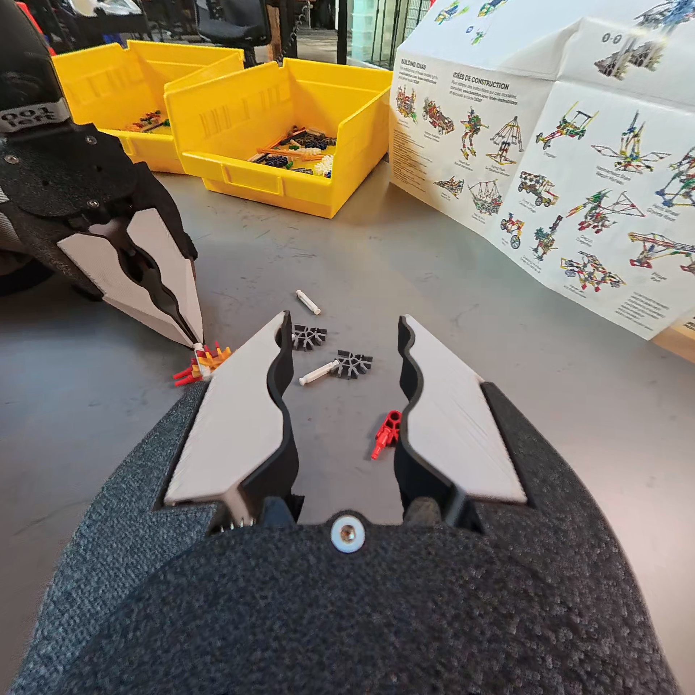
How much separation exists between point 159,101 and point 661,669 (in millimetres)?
867

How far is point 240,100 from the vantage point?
0.418 meters

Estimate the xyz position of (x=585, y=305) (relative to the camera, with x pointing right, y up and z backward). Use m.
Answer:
(0.232, 0.041, -0.283)

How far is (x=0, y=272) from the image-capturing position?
25.8 cm

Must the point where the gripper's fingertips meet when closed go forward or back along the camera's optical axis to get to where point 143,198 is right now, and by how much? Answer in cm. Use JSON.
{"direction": "forward", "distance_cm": 5.4}

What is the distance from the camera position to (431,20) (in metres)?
0.315

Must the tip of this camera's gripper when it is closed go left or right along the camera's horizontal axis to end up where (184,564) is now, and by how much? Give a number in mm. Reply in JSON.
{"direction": "left", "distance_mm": 27}

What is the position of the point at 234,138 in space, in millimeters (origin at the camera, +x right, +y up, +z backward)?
(-164, 303, -423)

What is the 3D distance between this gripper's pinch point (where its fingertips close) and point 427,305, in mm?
149

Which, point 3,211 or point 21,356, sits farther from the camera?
point 21,356

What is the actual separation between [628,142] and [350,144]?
24.5 cm

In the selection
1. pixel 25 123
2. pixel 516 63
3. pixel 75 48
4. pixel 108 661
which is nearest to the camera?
pixel 108 661

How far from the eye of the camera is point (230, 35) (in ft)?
8.695

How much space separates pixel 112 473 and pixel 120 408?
0.045m

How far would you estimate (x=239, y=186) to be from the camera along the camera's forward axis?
35.9cm

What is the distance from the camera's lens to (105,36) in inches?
67.45

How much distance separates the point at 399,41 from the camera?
14.150ft

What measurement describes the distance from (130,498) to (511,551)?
0.249 feet

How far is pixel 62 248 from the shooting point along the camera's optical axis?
0.608 feet

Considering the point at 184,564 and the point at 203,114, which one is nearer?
the point at 184,564

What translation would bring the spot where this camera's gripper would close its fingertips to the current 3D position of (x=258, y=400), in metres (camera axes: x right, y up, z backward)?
(-0.026, -0.030, 0.067)

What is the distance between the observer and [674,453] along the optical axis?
7.76 inches

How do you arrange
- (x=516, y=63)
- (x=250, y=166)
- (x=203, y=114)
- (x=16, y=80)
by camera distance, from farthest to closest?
(x=203, y=114)
(x=250, y=166)
(x=516, y=63)
(x=16, y=80)

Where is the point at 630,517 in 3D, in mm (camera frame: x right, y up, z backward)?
(167, -100, -172)

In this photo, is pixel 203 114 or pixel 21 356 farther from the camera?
pixel 203 114

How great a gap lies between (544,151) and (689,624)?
33.7 centimetres

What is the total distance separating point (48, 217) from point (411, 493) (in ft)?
0.851
